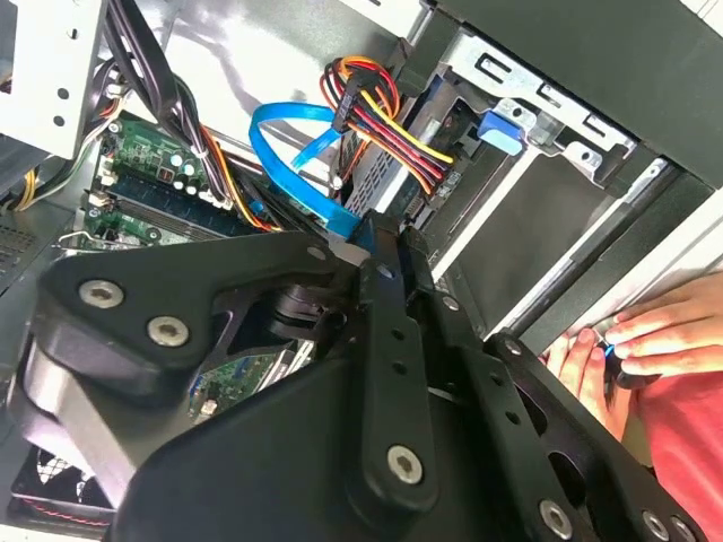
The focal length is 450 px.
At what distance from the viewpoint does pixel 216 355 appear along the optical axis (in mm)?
98

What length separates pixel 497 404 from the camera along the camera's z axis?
0.087 m

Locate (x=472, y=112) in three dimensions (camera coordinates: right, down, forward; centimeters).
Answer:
(4.4, -6.0, 17.3)

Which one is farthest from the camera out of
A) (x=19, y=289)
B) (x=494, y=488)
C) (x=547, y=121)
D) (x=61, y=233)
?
(x=61, y=233)

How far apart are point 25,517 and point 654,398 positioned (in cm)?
73.9

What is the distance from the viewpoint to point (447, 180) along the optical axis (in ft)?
0.594

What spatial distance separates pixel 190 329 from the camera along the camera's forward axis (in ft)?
0.243

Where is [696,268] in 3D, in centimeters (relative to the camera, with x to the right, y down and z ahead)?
(32.9, 0.0, 43.2)

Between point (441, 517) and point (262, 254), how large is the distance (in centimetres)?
6.4

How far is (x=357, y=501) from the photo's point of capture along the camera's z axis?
0.062 meters

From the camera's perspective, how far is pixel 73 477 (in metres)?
0.337

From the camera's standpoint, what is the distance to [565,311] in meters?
0.206

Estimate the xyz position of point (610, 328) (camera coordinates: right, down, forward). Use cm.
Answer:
(25.4, 6.1, 45.0)

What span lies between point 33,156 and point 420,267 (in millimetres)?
187

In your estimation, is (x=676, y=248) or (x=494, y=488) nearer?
(x=494, y=488)

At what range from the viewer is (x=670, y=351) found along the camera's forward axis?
15.97 inches

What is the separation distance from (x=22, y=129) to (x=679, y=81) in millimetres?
224

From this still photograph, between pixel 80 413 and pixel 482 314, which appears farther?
pixel 482 314

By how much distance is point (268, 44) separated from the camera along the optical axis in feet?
0.954

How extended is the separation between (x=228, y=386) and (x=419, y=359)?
40.5 centimetres

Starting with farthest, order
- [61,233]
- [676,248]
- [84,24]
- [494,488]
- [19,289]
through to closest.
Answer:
[676,248] → [61,233] → [19,289] → [84,24] → [494,488]

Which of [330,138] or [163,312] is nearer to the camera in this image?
[163,312]

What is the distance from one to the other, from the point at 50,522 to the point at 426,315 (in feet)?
1.100
